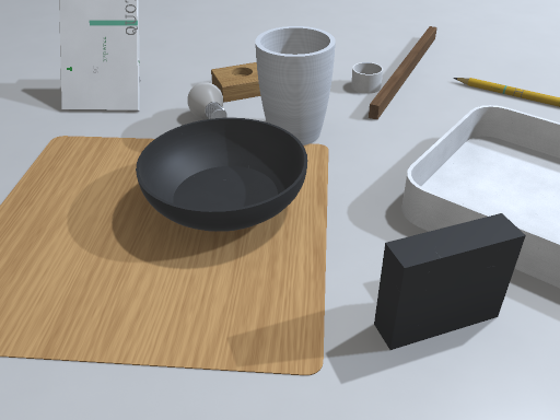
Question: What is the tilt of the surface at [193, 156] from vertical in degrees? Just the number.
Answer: 44

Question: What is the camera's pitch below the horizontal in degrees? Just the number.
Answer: 38

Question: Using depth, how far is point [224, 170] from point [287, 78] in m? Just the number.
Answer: 0.09

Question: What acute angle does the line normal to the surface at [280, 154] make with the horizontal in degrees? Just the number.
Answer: 33

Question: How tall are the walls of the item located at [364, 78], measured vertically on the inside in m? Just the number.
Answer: 0.02

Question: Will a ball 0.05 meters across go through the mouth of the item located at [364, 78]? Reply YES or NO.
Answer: NO

